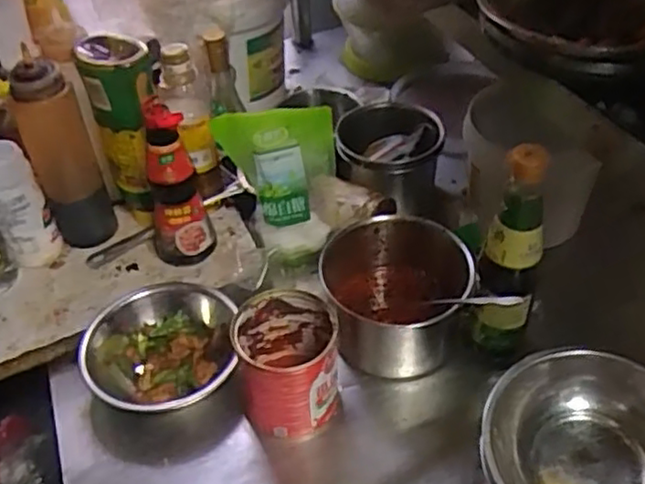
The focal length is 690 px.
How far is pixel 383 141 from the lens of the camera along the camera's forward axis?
93.5cm

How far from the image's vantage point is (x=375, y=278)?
822 mm

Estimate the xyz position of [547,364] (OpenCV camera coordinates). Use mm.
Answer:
(212, 116, 647)

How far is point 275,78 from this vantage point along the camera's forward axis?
1.133 metres

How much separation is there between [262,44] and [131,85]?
1.215ft

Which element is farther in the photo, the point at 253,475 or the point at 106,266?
the point at 106,266

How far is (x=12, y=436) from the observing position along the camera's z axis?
3.515ft

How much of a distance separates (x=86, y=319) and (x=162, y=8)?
48.1 cm

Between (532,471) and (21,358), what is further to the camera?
(21,358)

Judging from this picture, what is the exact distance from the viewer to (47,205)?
82.2 centimetres

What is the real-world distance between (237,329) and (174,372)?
99 millimetres

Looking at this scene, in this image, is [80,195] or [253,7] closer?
[80,195]

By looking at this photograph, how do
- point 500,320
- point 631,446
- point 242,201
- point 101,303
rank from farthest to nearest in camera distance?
point 242,201 → point 101,303 → point 500,320 → point 631,446

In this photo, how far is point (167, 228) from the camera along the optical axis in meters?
0.799

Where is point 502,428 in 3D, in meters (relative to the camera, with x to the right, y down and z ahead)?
(0.164, 0.170, 0.626)

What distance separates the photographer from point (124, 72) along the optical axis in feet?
2.438

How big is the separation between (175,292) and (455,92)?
0.621 m

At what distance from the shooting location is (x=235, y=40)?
3.327ft

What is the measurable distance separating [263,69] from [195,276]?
41.5 cm

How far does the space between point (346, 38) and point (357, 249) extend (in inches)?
24.24

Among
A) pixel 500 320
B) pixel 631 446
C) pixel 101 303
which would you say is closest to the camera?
pixel 631 446

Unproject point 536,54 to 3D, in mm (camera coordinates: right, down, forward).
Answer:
(185, -162, 593)

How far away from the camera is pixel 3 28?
3.295 feet
